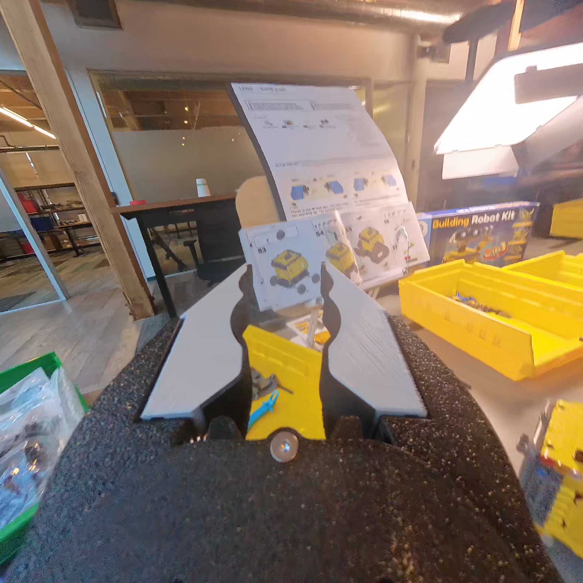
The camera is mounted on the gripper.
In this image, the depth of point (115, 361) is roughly 5.8 ft.
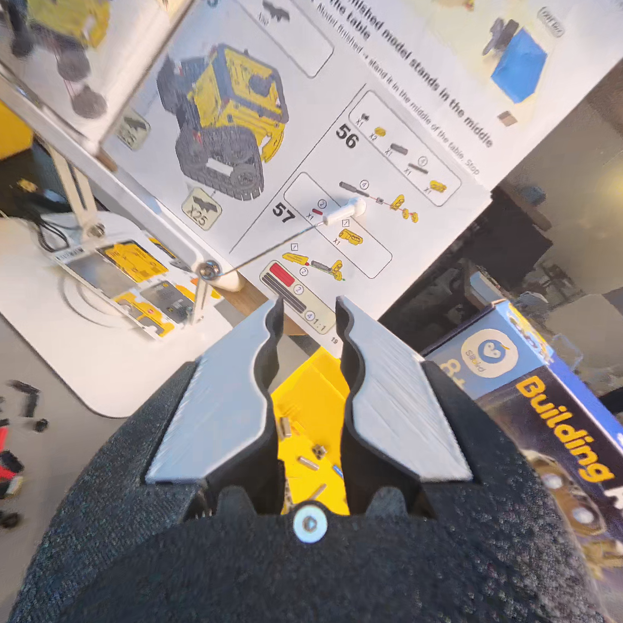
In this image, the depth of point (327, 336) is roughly 0.6 ft.
